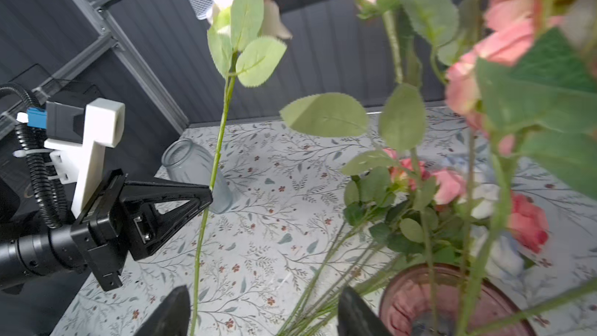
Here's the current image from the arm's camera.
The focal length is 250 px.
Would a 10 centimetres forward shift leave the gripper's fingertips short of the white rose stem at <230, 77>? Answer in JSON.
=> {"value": true}
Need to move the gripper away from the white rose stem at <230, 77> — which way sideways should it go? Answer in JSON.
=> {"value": "right"}
